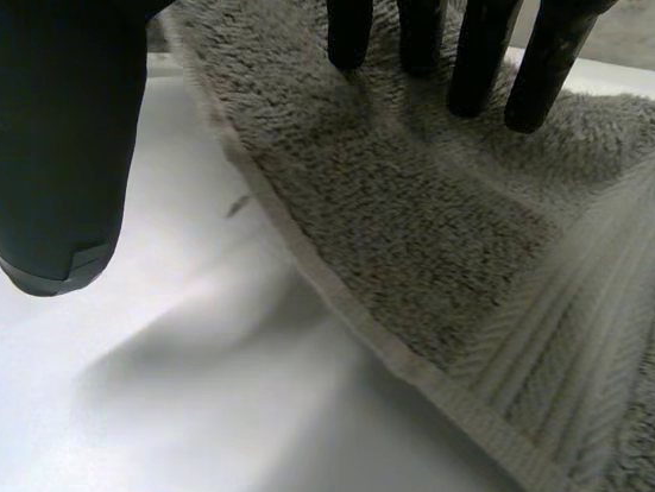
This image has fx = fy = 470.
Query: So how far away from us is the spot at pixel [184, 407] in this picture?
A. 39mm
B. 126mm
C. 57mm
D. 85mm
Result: B. 126mm
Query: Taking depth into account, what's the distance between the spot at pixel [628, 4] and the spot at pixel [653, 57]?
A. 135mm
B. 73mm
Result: B. 73mm
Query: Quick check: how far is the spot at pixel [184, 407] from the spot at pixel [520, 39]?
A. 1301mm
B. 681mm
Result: B. 681mm
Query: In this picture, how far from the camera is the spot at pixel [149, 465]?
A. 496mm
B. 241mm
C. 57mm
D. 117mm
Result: D. 117mm
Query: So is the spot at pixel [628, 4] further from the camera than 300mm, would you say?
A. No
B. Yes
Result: B. Yes
